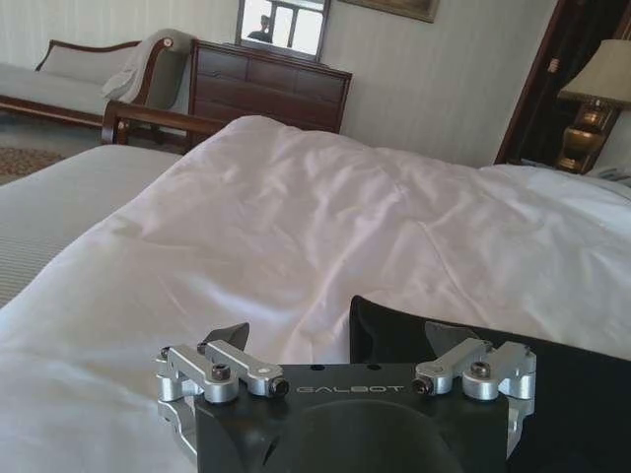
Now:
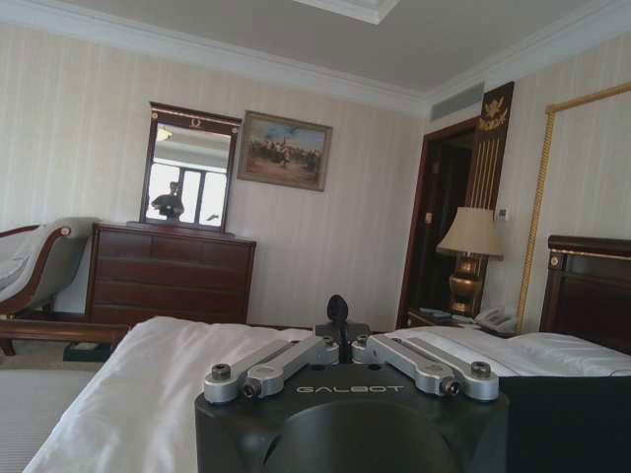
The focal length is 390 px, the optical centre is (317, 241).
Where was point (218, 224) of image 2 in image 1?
[313, 52]
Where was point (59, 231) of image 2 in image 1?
[162, 42]
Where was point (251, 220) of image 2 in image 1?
[348, 52]
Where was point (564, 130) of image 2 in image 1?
out of view
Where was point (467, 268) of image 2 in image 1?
[591, 119]
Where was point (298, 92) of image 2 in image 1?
out of view
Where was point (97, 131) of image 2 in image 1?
out of view
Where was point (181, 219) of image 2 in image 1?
[276, 45]
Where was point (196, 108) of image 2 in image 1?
out of view
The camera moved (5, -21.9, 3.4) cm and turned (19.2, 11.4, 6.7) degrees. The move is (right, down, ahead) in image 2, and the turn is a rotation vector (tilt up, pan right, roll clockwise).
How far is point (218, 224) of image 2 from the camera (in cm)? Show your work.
Match in image 1: (313, 52)
Lens distortion: small
Corrected for the turn = (313, 52) rotated by (-19.2, -11.4, -6.7) degrees = (224, 199)
Parallax in y = 199 - 224 = -25 px
Pixels from centre = 199 - 241 = -42 px
Depth = (focal length * move down - pixels from centre * move ahead) / parallax = (390 * (-21.9) - (-42) * 3.4) / (-25) = (-8541 - (-142.8)) / (-25) = -8398.2 / (-25) = 335.9 cm
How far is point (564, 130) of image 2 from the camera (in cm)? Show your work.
Match in image 1: out of view, so can't triangulate
Estimated depth: about 228.6 cm
